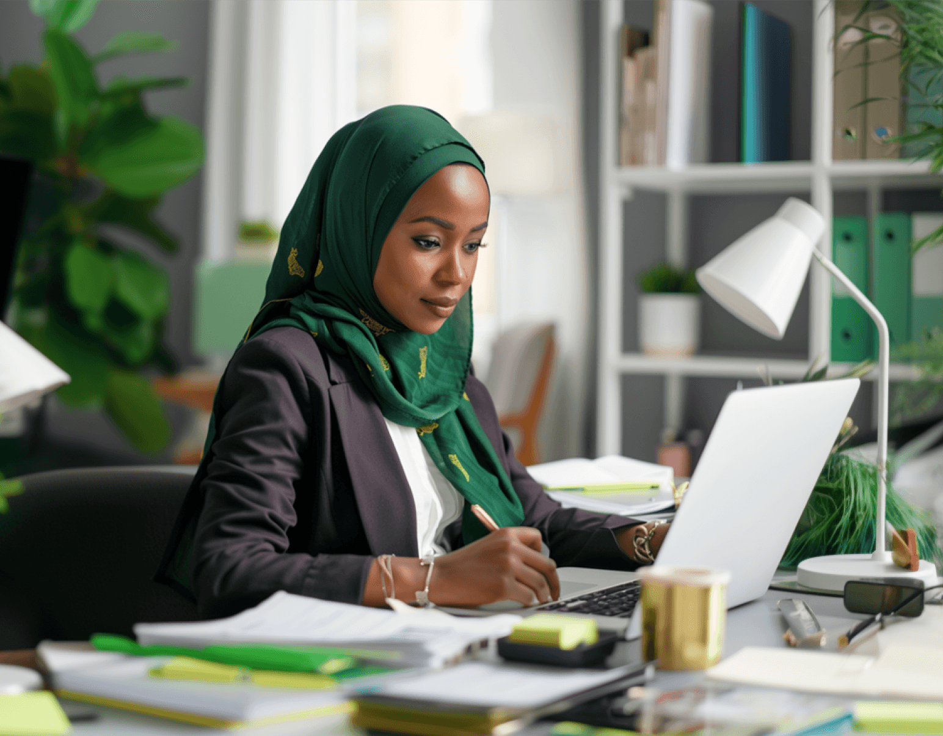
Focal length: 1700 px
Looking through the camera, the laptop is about 1.52 metres away.
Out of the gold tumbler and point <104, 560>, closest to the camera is the gold tumbler.
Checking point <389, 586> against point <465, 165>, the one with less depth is point <389, 586>.
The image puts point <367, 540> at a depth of 1.78 metres.
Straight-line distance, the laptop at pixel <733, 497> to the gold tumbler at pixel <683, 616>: 0.14 metres.
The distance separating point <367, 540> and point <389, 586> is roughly 0.15 metres.
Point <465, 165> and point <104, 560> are 0.60 metres apart.
